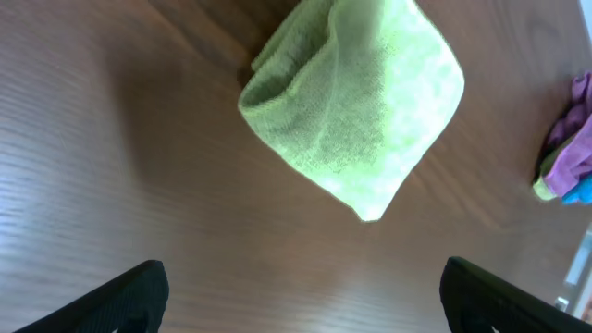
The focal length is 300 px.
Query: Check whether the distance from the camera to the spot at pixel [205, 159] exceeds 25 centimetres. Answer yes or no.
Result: no
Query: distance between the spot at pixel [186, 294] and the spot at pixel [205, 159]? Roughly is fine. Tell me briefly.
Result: approx 9 centimetres
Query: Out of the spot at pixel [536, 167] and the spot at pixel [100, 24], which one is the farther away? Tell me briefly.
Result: The spot at pixel [536, 167].
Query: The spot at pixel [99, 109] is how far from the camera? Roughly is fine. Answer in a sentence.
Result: It's 15 centimetres away.
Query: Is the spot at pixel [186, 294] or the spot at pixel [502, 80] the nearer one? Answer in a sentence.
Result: The nearer one is the spot at pixel [186, 294].
